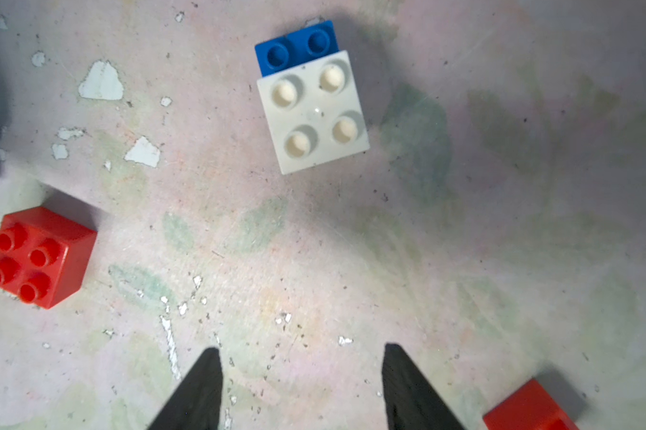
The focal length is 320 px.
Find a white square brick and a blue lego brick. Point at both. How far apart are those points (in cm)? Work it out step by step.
White square brick: pixel (311, 100), depth ≈ 11.1 cm
Blue lego brick: pixel (285, 52), depth ≈ 12.4 cm
Gap in the image plane ≈ 2.2 cm
Depth gap = 12.4 - 11.1 = 1.3 cm
Total distance = √(gap in the image plane² + depth gap²) = √(2.2² + 1.3²) = 2.6 cm
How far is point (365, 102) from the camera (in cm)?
14.7
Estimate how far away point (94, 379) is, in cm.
17.0
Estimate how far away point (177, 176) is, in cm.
15.6
